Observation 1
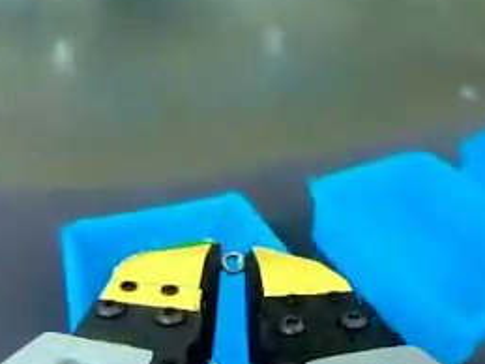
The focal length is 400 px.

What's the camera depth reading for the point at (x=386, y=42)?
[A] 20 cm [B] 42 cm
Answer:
B
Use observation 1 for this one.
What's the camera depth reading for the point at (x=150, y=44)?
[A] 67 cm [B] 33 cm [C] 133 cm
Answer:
B
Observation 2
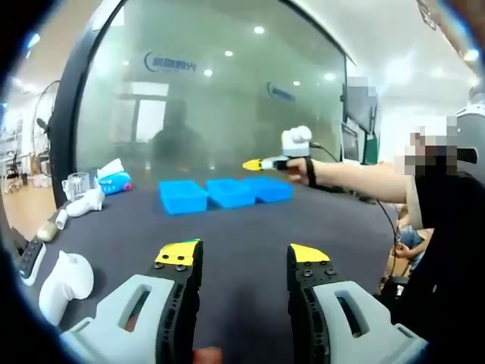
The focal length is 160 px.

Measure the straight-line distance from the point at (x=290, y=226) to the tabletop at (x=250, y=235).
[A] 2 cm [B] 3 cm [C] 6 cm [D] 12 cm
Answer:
D
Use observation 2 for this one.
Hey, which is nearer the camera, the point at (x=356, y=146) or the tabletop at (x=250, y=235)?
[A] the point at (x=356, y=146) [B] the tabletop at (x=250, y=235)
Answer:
B
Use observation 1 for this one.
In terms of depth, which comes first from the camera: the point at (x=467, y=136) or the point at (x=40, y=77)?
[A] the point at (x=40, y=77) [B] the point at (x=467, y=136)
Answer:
A
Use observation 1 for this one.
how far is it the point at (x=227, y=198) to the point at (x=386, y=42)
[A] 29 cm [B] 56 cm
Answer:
A
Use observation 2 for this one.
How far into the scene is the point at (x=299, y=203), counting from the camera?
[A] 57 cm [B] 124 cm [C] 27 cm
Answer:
A
